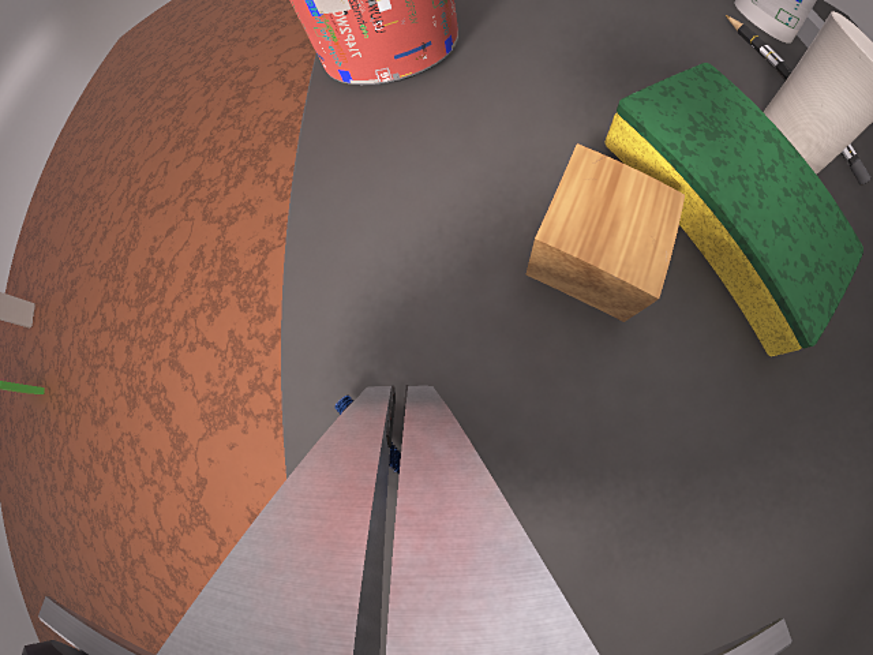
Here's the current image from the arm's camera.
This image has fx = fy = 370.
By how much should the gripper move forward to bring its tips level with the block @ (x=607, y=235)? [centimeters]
0.7
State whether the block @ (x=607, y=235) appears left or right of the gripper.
right
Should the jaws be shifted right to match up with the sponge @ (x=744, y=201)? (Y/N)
Y.
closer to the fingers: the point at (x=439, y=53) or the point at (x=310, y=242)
point at (x=310, y=242)
